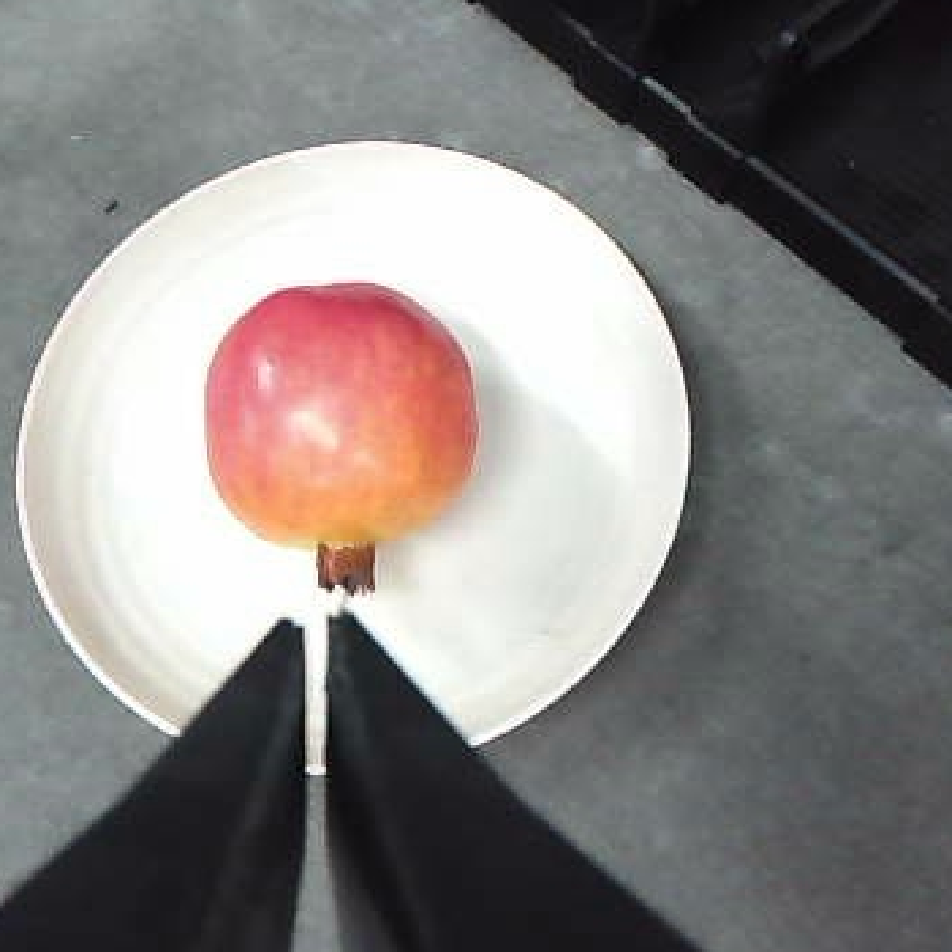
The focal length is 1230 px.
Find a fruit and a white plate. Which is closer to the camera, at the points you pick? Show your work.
Fruit: pixel (338, 393), depth ≈ 31.5 cm
White plate: pixel (496, 605), depth ≈ 35.8 cm
Depths: 31.5 < 35.8
Answer: fruit
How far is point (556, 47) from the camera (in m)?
0.436
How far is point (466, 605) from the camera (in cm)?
36.0
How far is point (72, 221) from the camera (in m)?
0.449
